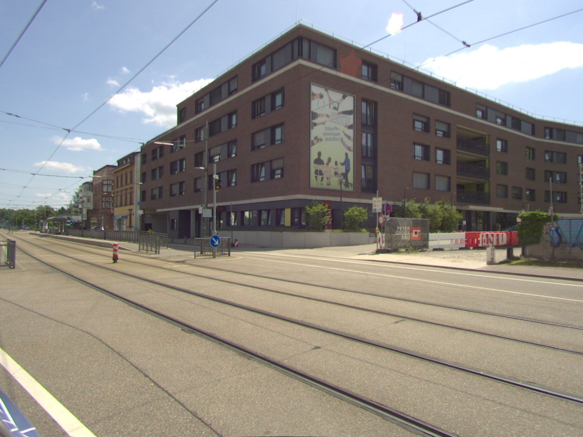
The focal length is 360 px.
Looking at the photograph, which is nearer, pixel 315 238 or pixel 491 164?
pixel 315 238

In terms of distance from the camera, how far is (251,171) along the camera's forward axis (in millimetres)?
33857

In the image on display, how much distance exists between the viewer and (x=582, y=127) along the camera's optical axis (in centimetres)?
5714

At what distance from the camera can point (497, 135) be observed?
154ft

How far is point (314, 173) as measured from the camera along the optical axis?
29.6m

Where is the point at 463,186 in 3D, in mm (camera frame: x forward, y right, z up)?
(47985, 22533, 4105)

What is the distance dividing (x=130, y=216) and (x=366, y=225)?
47.0m

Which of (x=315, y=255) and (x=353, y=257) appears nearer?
(x=353, y=257)

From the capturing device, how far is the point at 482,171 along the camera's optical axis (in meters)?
44.6

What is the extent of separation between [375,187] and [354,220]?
5.75 metres

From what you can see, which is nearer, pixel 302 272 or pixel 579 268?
pixel 302 272

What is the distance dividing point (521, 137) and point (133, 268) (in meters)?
54.3

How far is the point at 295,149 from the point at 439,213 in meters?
16.4

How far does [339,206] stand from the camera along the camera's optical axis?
31.1 metres

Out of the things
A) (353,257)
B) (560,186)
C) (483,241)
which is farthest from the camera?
(560,186)

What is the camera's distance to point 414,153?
3756 centimetres

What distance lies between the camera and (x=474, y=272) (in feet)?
42.3

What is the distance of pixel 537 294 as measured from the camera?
8140mm

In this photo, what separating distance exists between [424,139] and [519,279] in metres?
29.3

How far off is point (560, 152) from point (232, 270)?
61443 mm

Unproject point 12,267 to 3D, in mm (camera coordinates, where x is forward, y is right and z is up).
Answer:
(12693, -9834, -1667)

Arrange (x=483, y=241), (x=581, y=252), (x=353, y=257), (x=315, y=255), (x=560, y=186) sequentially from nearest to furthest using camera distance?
1. (x=581, y=252)
2. (x=353, y=257)
3. (x=315, y=255)
4. (x=483, y=241)
5. (x=560, y=186)

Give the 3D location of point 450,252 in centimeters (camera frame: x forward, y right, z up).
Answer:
(2107, 916, -188)
